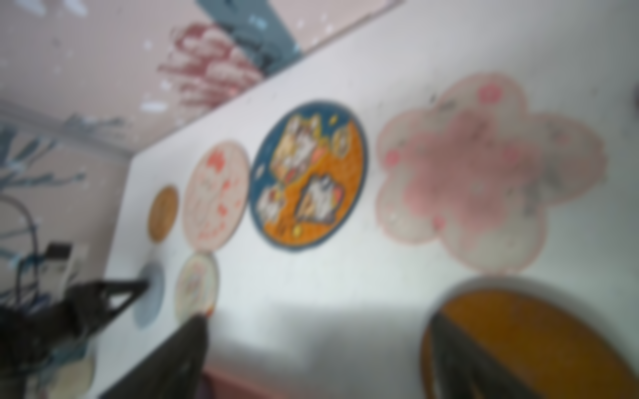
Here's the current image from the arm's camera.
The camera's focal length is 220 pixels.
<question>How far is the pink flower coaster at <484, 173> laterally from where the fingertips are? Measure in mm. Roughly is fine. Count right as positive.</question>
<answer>133</answer>
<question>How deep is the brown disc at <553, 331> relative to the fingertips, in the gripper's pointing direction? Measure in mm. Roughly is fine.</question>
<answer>27</answer>
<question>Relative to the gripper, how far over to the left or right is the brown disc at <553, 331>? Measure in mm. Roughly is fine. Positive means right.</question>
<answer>143</answer>
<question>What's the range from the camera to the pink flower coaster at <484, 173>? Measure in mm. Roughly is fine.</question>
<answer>180</answer>
